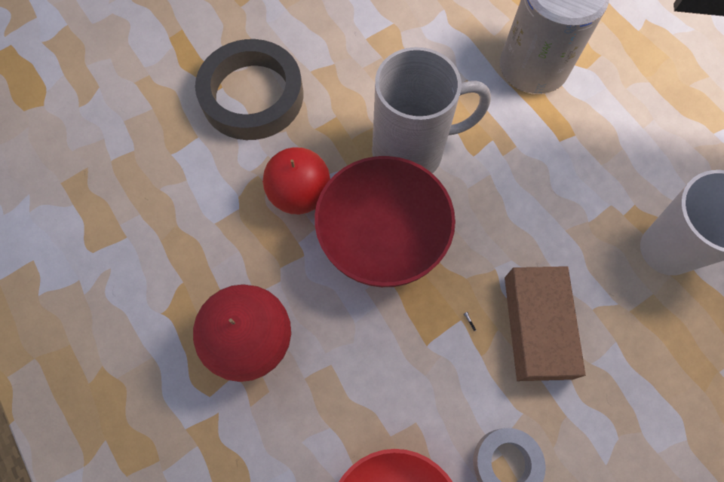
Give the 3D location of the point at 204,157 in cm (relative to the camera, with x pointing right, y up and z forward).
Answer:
(-15.8, 8.4, 56.1)

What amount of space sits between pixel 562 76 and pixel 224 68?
34.7 centimetres

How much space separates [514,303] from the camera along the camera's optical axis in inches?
19.14

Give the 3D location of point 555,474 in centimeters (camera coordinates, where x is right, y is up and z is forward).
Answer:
(15.9, -19.3, 46.0)

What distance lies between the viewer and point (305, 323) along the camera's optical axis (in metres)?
0.50

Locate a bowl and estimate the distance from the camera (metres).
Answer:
(385, 221), 0.534 metres

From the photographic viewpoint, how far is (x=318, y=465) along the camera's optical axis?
0.46 metres

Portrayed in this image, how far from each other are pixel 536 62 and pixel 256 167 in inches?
11.52

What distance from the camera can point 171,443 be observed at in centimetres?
46.7

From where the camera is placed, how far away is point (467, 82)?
477 millimetres

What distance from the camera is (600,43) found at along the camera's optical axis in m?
0.61

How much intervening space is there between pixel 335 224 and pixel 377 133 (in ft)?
0.30

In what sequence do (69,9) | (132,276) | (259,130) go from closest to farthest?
(132,276)
(259,130)
(69,9)

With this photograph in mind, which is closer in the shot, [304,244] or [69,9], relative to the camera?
[304,244]

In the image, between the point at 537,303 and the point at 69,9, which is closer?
the point at 537,303

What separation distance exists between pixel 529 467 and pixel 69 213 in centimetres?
47.5

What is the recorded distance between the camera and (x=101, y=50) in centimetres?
60.6

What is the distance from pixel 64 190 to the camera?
0.55 metres

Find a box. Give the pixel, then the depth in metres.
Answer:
[544,324], 0.471 metres
